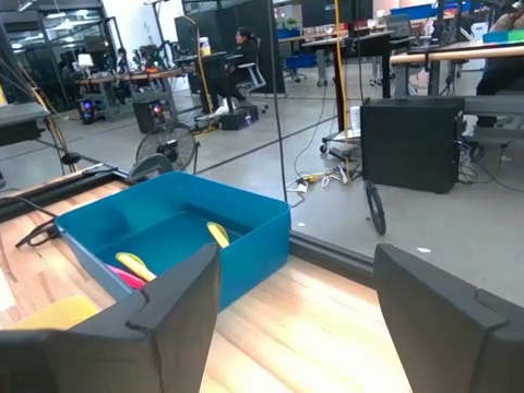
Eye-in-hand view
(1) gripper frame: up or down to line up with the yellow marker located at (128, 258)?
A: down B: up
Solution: A
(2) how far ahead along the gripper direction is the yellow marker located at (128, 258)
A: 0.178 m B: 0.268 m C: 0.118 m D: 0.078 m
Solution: B
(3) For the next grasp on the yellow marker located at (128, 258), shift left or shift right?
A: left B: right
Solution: A
